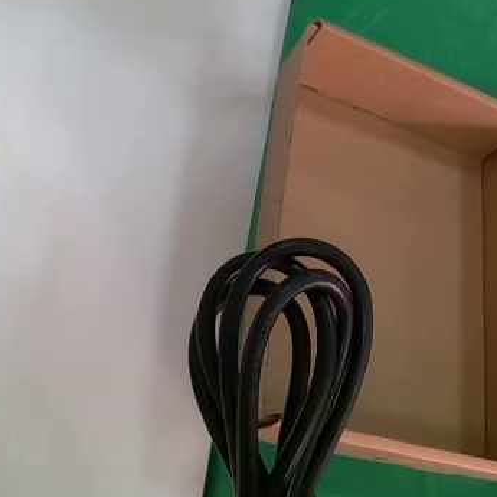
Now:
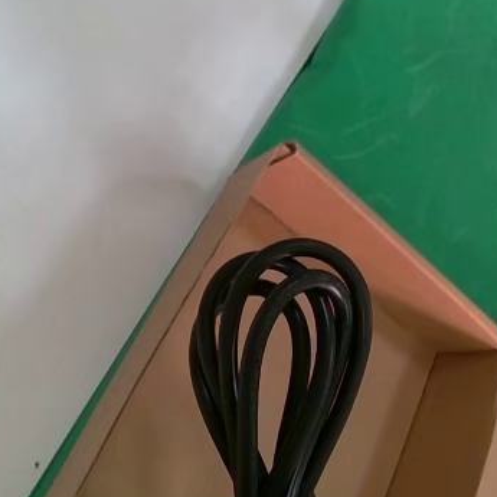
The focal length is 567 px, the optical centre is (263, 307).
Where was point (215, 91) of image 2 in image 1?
[241, 26]
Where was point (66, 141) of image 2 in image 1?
[160, 92]
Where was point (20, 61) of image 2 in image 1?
[110, 48]
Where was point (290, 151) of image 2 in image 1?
[318, 27]
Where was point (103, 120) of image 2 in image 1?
[176, 70]
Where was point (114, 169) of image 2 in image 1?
[197, 101]
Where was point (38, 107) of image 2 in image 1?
[133, 75]
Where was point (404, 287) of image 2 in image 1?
[436, 108]
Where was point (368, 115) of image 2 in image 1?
[358, 3]
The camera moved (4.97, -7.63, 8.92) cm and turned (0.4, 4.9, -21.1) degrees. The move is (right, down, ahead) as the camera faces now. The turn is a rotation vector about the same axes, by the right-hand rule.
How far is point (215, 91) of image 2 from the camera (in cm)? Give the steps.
In image 1: (241, 26)
Lens distortion: small
Without the rotation = (241, 26) rotated by (-0.4, -4.9, 21.1) degrees = (295, 33)
Parallax in x = 295 − 215 = 80 px
Pixels from centre = 295 − 263 = 32 px
Depth = (focal length × move right − pixels from centre × move ahead) / parallax = (567 × 4.97 − 32 × 8.92) / 80 = (2817.99 − 285.44) / 80 = 2532.55 / 80 = 31.7 cm
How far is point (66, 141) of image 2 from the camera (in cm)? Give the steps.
In image 1: (160, 92)
Lens distortion: small
Without the rotation = (160, 92) rotated by (-0.4, -4.9, 21.1) degrees = (196, 62)
Parallax in x = 196 − 66 = 130 px
Pixels from centre = 196 − 263 = -67 px
Depth = (focal length × move right − pixels from centre × move ahead) / parallax = (567 × 4.97 − (-67) × 8.92) / 130 = (2817.99 − (-597.64)) / 130 = 3415.63 / 130 = 26.3 cm
